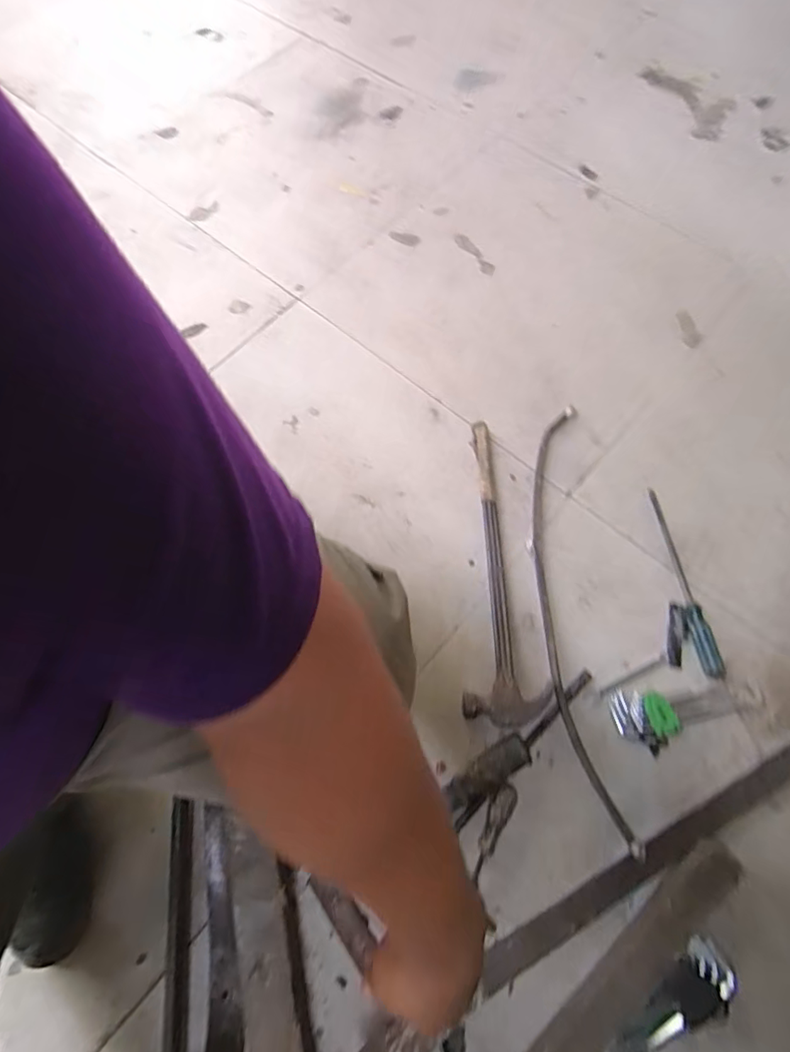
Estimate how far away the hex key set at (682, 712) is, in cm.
64.2
